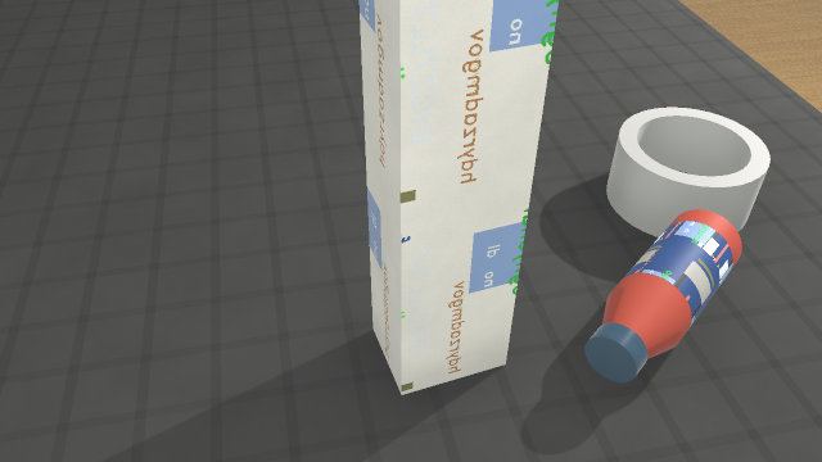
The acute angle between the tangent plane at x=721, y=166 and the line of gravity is 0°.
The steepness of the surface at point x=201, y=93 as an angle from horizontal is 0°.
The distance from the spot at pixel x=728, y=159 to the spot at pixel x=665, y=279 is 0.17 m.
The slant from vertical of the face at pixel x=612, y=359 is 0°.
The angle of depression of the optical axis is 40°.
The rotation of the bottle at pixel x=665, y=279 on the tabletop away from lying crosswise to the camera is 50°.
